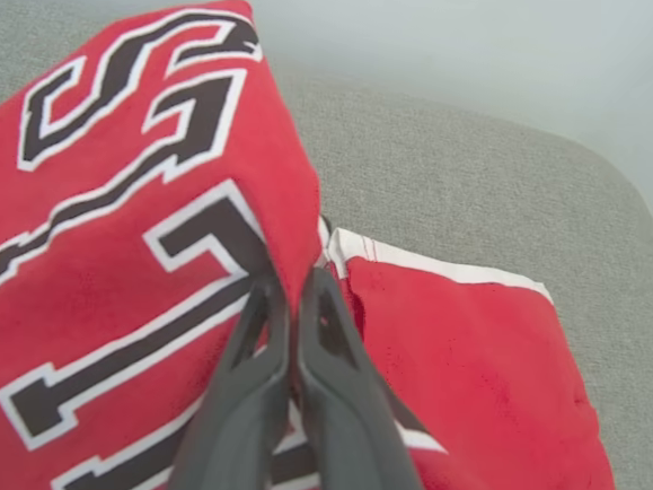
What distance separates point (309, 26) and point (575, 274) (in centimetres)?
30.3

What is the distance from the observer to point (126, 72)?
115mm

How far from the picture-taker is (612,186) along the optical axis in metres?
0.42

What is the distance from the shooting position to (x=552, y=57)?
1.692 ft

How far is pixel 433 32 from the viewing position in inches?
19.29

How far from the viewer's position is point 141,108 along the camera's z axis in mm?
109

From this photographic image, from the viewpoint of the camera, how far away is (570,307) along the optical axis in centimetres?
33.2

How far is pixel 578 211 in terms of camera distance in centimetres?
38.9

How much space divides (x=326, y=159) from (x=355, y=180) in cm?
2.0

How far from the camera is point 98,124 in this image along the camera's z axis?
113 millimetres

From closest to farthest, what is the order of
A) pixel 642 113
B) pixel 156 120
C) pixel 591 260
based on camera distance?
1. pixel 156 120
2. pixel 591 260
3. pixel 642 113

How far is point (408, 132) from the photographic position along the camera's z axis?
1.172 feet

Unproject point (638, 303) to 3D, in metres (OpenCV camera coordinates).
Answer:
(0.200, 0.037, 0.361)

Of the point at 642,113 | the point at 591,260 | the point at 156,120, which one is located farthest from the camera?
the point at 642,113

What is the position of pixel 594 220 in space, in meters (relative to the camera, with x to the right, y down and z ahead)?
(0.187, -0.017, 0.391)

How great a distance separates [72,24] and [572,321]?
0.33 meters

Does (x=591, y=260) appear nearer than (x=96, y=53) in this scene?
No

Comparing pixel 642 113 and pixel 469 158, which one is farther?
pixel 642 113

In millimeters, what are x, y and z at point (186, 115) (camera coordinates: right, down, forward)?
(-26, -24, 104)

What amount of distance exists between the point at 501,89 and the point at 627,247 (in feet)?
0.76

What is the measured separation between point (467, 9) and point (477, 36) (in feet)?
0.10

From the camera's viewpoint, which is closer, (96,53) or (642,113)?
(96,53)

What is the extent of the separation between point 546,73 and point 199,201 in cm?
52.1
